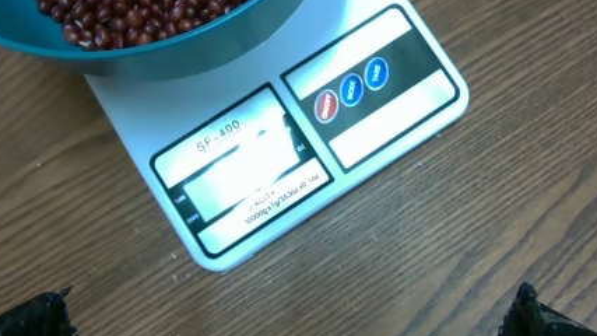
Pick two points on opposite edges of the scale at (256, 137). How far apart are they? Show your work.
True span ≈ 15.1 cm
Edge pixels: (146, 181), (414, 11)
Span in pixels = √((414 − 146)² + (181 − 11)²) = 317 px
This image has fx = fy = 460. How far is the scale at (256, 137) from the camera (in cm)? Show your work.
Depth = focal length × true span / span in pixels = 460 × 15.1 / 317 = 21.9 cm
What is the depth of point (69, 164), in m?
0.234
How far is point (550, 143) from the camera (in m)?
0.222
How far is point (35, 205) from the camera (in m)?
0.231
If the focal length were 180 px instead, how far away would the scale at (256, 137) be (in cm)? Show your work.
Depth = focal length × true span / span in pixels = 180 × 15.1 / 317 = 8.6 cm
